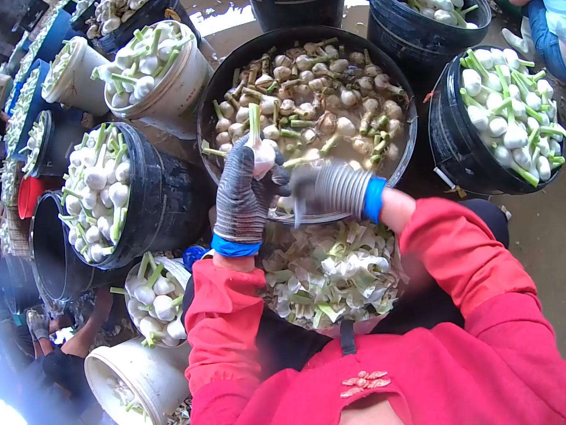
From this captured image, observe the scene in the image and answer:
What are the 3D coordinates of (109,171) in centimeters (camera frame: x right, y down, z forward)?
(-41.1, -9.7, 47.5)

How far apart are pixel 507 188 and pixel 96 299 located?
166.2cm

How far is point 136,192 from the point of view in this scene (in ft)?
1.51

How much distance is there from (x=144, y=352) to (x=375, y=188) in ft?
2.68

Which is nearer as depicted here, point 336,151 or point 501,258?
point 501,258

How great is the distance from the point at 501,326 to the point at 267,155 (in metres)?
0.32

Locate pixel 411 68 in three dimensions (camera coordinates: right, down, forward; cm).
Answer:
(38.3, -45.4, 60.3)

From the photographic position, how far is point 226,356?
0.926 feet

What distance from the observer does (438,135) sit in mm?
514

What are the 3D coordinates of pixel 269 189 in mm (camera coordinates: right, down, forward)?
(-18, -31, 341)

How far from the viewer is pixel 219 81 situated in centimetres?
67.8

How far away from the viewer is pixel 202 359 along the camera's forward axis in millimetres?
276

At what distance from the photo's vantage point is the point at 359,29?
0.79m

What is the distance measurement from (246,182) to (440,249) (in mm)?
248

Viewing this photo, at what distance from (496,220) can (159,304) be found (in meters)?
0.73

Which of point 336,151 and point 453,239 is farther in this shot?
point 336,151

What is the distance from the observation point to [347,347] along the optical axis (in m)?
0.35

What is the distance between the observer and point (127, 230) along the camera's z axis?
1.513 feet

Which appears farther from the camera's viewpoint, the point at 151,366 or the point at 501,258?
the point at 151,366

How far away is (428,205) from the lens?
0.27m

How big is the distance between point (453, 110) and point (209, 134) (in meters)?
0.64
